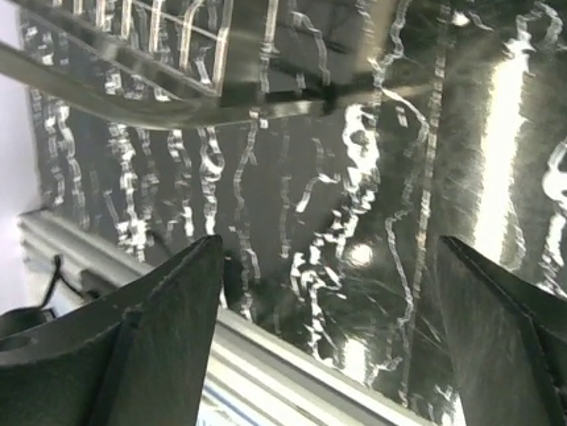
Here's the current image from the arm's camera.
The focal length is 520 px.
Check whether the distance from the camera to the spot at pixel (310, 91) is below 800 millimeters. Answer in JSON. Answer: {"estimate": true}
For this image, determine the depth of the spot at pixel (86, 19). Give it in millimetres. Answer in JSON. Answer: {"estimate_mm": 539}
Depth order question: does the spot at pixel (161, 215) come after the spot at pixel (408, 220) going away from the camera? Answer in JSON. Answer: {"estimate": true}
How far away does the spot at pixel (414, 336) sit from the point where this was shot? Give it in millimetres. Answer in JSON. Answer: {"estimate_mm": 336}
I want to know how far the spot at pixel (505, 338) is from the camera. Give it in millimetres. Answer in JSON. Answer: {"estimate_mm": 89}
